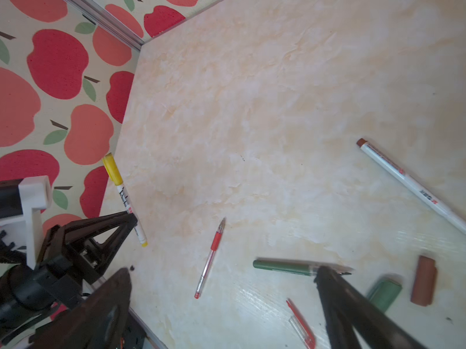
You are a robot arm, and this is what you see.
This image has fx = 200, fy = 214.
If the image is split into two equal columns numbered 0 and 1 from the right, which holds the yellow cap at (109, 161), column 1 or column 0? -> column 1
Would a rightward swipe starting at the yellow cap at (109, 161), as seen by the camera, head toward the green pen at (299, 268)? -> yes
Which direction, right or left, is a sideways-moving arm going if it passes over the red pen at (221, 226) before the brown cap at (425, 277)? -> right
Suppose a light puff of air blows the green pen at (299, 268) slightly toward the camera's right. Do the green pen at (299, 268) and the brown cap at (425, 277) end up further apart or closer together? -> closer together
